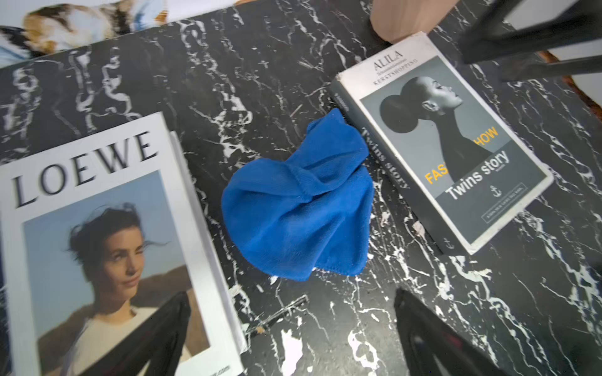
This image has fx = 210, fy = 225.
The true width of the blue cloth is 6.8 inches.
The camera is separated from the blue cloth by 9.5 inches.
